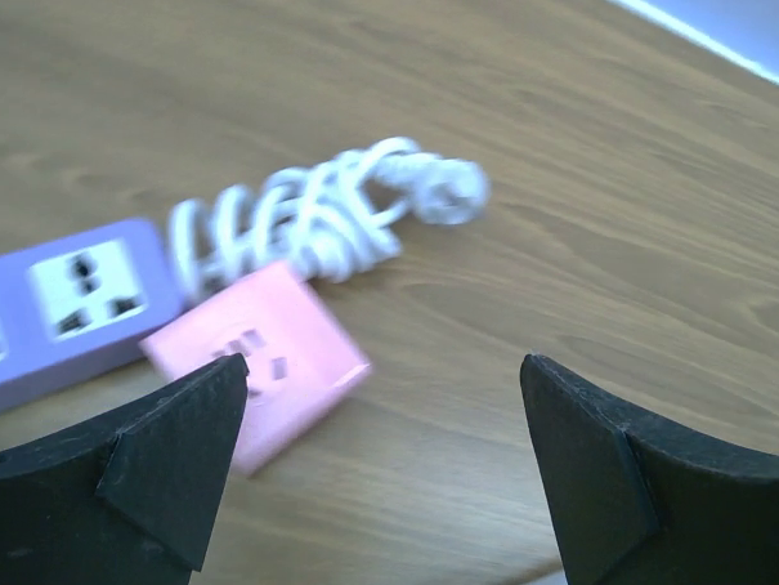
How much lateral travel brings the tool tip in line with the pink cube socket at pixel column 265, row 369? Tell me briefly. Around 43 mm left.
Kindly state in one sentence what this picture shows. The picture shows a purple power strip, a pink socket block and a bundled white cord on a wood-grain surface, viewed between two dark gripper fingers.
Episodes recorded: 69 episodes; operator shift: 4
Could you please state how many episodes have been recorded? A total of 69 episodes have been recorded.
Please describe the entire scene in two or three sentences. A pink block with socket openings rests on a brown wood-grain surface, beside a purple power strip that is partly cut off at the left edge. A coiled white cable lies behind them. Two dark gripper fingers extend into view from the lower left and lower right.
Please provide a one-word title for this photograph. Sockets
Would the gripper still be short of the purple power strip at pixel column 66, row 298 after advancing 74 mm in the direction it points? No
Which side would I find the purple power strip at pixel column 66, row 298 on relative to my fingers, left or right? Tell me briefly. Left, I think.
